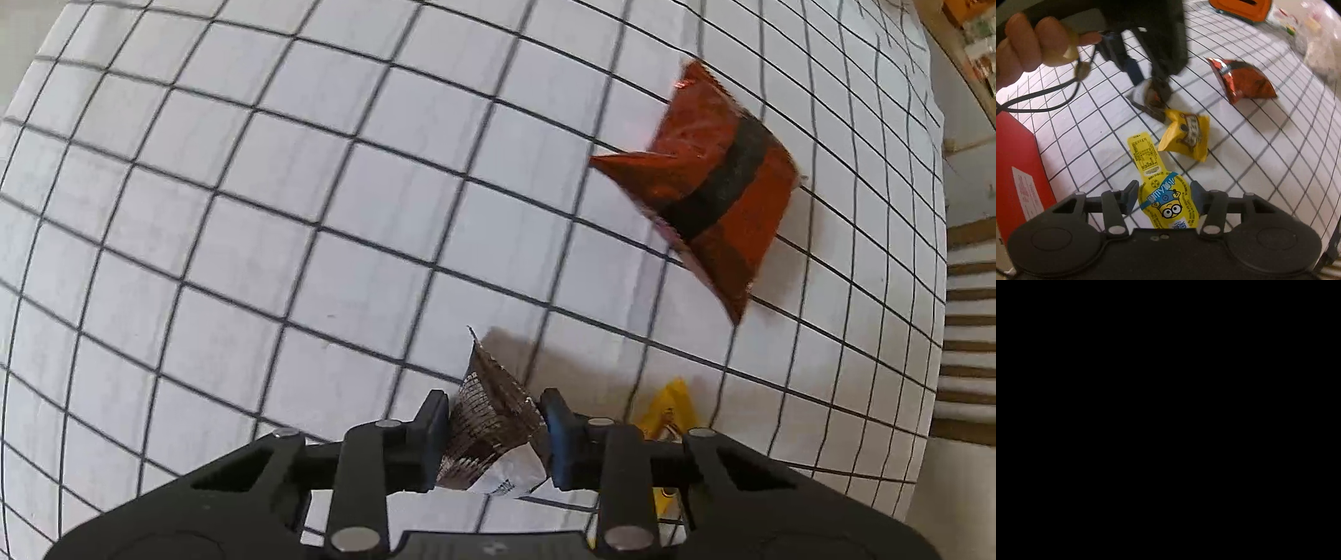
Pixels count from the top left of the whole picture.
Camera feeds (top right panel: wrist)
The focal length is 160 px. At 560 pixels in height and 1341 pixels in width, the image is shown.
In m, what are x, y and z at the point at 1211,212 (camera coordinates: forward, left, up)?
(0.069, -0.022, -0.031)

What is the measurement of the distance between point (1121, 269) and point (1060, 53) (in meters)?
0.113

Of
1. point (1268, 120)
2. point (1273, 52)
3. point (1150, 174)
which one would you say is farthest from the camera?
point (1273, 52)

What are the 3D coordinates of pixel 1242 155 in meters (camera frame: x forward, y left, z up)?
(0.183, -0.097, -0.011)

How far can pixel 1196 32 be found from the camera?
0.947 ft

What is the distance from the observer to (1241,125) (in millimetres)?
199

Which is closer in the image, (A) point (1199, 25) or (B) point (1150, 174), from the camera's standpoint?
(B) point (1150, 174)

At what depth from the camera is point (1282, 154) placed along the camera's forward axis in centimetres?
18.2

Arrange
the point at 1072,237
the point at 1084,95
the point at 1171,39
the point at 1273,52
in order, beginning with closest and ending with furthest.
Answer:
the point at 1072,237
the point at 1171,39
the point at 1084,95
the point at 1273,52

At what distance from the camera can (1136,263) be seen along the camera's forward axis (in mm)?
40

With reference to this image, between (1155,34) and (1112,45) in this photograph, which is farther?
(1112,45)

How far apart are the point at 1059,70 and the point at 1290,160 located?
0.447 m

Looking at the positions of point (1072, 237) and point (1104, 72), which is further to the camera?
point (1104, 72)

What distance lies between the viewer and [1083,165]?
18.1 centimetres

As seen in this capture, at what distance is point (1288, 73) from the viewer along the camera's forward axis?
248 millimetres

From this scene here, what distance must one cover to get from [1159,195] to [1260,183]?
0.127 meters

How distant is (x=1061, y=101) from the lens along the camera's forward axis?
22.1 centimetres

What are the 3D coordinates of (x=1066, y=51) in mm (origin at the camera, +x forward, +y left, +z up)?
(73, 62, 59)

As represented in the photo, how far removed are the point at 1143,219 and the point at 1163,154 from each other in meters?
0.076

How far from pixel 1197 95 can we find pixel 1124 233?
205mm

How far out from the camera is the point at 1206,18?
12.78 inches

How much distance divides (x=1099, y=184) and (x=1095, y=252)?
5.56 inches

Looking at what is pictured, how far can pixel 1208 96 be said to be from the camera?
0.709ft
